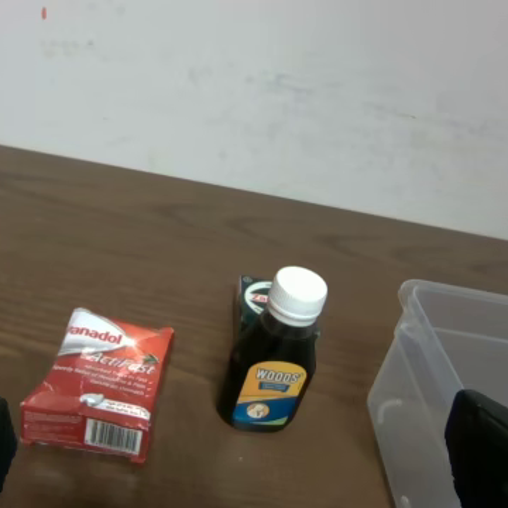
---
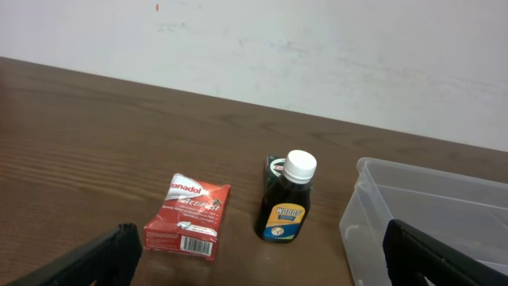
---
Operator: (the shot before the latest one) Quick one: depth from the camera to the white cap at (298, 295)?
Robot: 9.6 inches
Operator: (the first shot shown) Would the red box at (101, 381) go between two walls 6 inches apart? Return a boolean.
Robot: True
